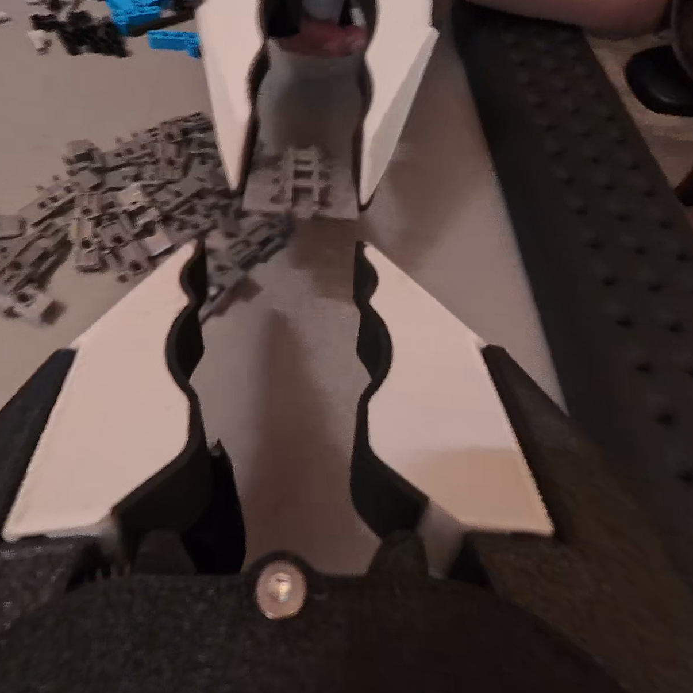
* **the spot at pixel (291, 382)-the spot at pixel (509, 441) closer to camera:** the spot at pixel (509, 441)
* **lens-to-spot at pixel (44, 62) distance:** 9.1 inches
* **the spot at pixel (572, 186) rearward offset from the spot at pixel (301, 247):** 1.4 inches
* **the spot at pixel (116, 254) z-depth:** 7.5 inches
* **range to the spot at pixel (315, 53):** 8.8 inches
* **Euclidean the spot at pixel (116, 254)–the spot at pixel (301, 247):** 3.4 inches
